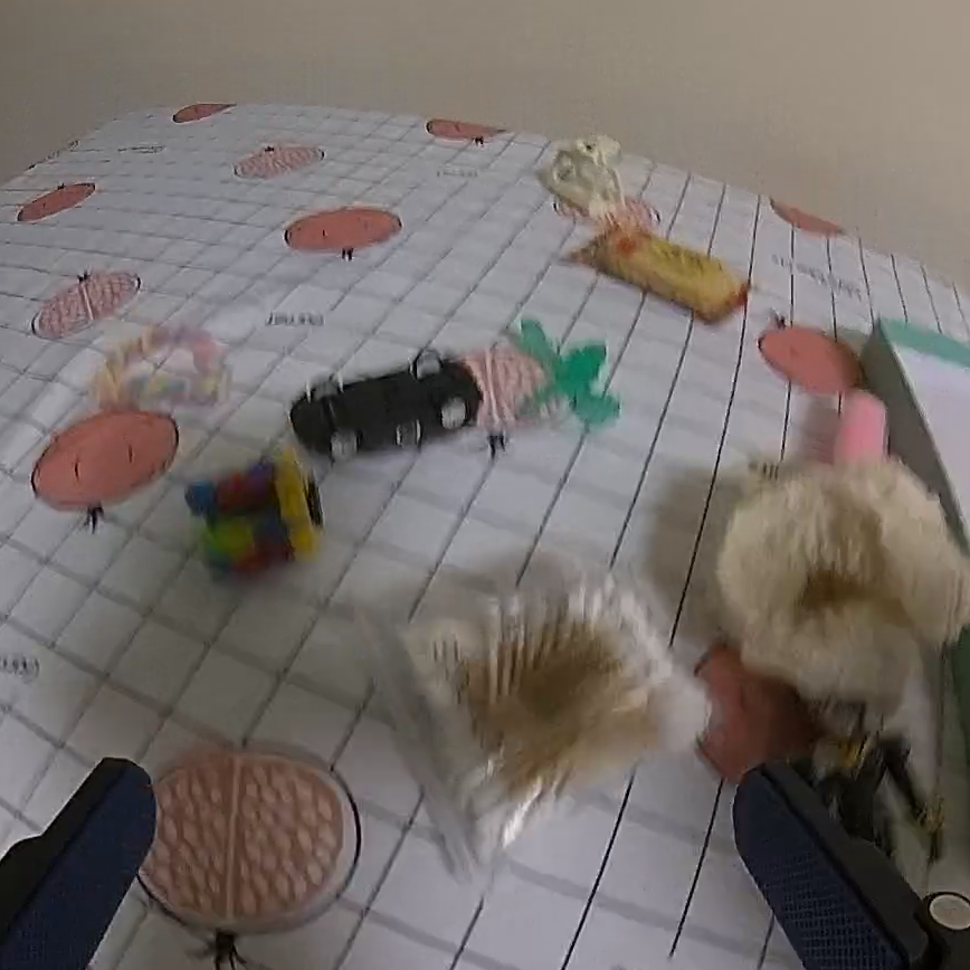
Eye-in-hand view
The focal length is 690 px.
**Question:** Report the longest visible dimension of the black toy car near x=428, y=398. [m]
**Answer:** 0.075 m

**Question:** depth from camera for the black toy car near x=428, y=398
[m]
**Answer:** 0.262 m

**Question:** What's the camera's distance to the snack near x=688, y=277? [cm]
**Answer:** 32.7 cm

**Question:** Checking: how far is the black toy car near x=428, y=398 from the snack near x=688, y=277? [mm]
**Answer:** 177 mm

